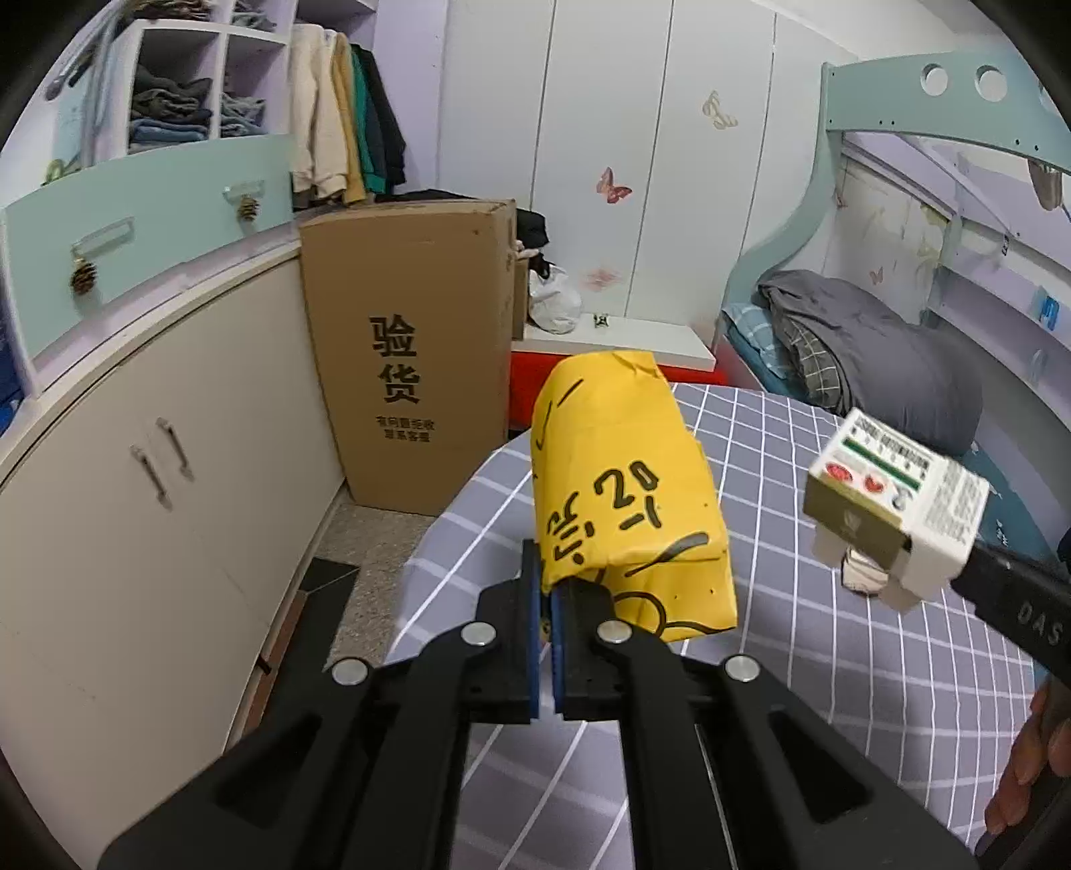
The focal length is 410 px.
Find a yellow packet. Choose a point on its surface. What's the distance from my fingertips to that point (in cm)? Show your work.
Where the fingertips would meet: pixel (538, 554), depth ≈ 13.1 cm
Yellow packet: pixel (626, 500), depth ≈ 9.7 cm
Ahead = object depth - fingertip depth = 9.7 - 13.1 = -3.4 cm
Right of the fingertips ≈ 2.1 cm
Down from the fingertips ≈ -2.2 cm
Total distance = √(ahead² + right² + down²) = √((-3.4)² + 2.1² + (-2.2)²) = 4.6 cm
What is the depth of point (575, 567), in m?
0.092
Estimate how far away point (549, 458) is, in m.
0.121
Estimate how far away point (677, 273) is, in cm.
138.0
